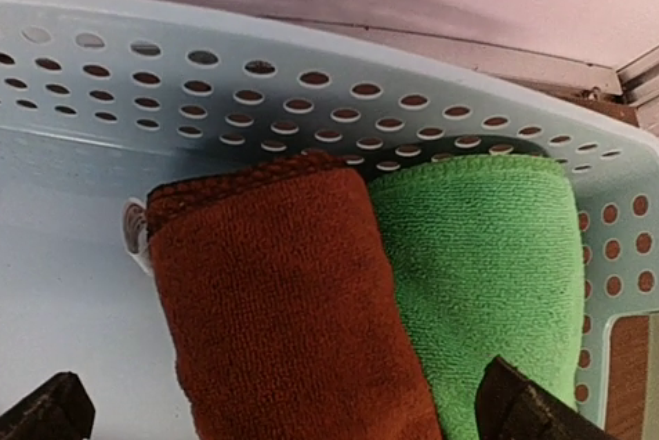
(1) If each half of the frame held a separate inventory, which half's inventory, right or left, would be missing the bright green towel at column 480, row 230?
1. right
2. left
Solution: 2. left
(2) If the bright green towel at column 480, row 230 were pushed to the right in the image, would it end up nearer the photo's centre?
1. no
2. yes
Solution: 1. no
